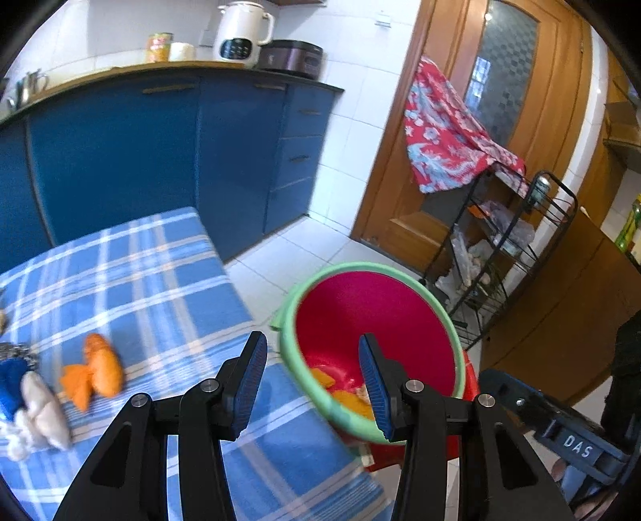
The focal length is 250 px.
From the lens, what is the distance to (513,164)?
0.682m

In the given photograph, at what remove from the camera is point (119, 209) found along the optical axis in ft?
1.534

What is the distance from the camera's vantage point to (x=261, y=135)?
0.780 meters

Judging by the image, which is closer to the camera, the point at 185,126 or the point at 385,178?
the point at 185,126

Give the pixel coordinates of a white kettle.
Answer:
(242, 34)

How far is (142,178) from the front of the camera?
1.597 ft

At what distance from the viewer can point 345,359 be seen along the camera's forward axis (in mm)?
467

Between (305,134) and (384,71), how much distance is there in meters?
0.502

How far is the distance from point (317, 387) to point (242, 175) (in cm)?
82.4

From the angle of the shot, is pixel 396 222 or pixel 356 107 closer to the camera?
pixel 356 107

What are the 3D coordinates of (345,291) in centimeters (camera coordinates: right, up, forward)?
(4.6, -2.5, 36.3)

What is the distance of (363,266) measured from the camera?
350 millimetres

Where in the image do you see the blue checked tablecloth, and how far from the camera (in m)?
(160,280), 0.229 m

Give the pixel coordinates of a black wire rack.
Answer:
[504, 249]

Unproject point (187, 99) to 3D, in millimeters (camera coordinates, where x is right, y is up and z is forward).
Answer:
(-331, 453, 458)

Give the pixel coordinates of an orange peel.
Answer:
[98, 370]

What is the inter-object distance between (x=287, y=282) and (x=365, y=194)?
606mm

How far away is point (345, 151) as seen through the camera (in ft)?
3.783

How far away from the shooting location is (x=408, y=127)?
0.876 metres

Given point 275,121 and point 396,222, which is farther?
point 396,222

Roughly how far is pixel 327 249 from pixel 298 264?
0.683ft
